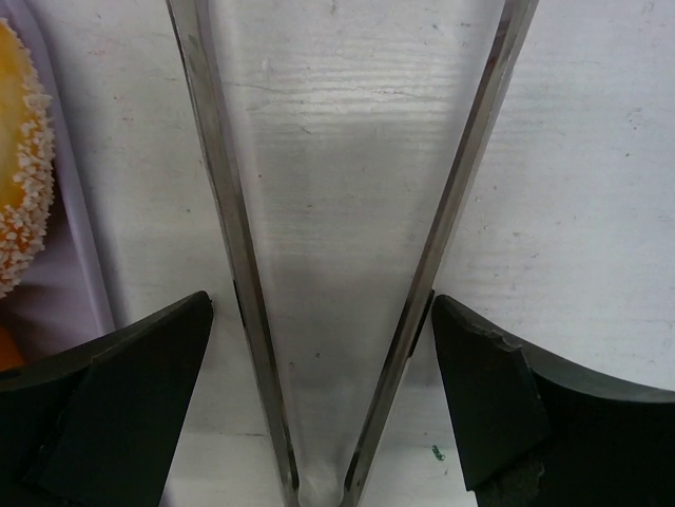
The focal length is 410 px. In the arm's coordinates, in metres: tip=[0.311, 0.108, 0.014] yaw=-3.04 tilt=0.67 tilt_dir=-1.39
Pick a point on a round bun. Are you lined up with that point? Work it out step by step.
Round bun: pixel (26, 136)
Going straight down, the gripper lands at: (321, 302)
Offset right in the picture ≈ -0.075 m
Offset up in the picture ≈ 0.057 m
Picture right, in the arm's axes = (cos(yaw), sin(yaw)) = (cos(-3.04), sin(-3.04)) = (-0.995, -0.101)
Picture up, in the arm's axes = (-sin(yaw), cos(yaw)) = (0.101, -0.995)
Move = offset right · picture right + offset up · picture up = -0.075 · (-0.995, -0.101) + 0.057 · (0.101, -0.995) = (0.080, -0.049) m
New position = tip + move = (0.311, 0.108) + (0.080, -0.049) = (0.391, 0.059) m
Distance to move = √(0.080² + (-0.049)²) = 0.094 m
Lined up (within 0.02 m)? 0.094 ≥ 0.02, so no
